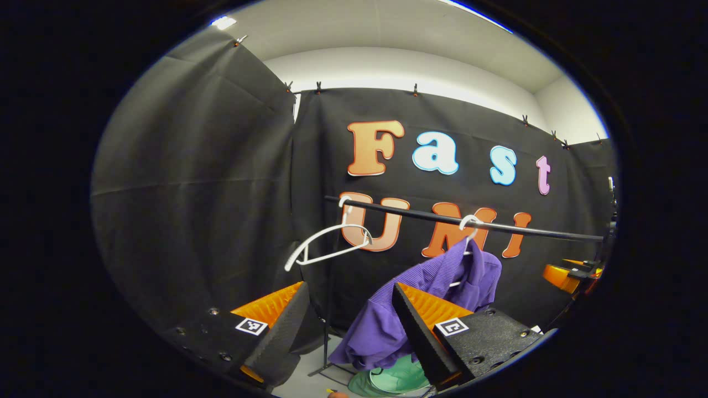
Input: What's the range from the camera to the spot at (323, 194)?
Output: Roughly 92.1 centimeters
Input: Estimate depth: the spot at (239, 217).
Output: Roughly 54.5 centimeters
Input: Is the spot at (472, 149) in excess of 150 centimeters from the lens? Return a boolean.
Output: False
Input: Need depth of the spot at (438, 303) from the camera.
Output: Roughly 9.6 centimeters
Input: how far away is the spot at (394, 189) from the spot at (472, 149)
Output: Roughly 48.1 centimeters
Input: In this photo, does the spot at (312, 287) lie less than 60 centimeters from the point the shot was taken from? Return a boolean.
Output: False
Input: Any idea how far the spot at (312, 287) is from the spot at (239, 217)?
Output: Roughly 69.6 centimeters
